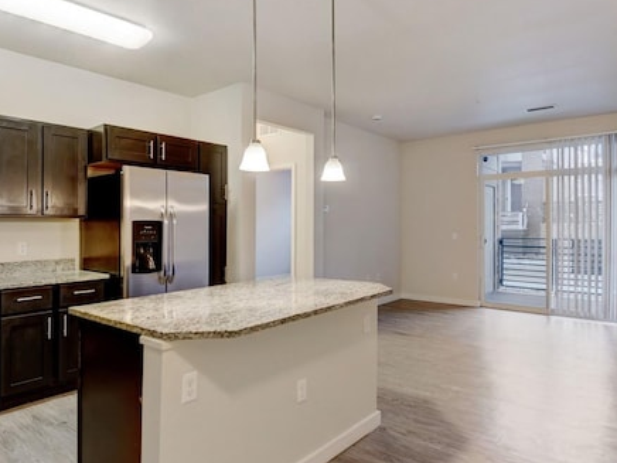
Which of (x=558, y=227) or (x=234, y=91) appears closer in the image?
(x=234, y=91)

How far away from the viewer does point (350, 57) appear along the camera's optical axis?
403 centimetres

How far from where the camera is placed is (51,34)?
336 cm

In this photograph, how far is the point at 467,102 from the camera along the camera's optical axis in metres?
5.51

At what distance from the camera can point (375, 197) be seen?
7247mm

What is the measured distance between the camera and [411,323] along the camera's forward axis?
19.8 feet

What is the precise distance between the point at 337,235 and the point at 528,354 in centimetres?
279

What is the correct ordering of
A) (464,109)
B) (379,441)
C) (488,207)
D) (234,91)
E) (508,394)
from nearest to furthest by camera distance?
(379,441) < (508,394) < (234,91) < (464,109) < (488,207)

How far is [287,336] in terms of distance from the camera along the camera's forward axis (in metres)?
2.31

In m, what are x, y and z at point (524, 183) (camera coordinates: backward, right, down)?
(-7.23, 3.40, -0.76)

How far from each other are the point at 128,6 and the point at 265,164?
149 cm

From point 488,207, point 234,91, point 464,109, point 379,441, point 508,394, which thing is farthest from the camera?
point 488,207

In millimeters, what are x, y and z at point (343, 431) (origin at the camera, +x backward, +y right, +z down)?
(-2700, 205, 1201)

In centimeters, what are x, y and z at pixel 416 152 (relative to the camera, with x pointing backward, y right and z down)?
(-785, 186, -137)

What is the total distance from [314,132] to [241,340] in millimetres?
3964

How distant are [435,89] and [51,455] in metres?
4.74

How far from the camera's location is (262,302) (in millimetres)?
2341

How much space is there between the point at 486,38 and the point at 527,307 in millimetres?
4502

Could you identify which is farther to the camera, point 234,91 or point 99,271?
point 234,91

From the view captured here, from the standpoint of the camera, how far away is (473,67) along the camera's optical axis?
4297 mm

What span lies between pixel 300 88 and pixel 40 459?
3950 millimetres

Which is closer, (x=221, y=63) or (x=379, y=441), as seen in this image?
(x=379, y=441)

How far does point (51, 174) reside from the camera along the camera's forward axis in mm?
3622
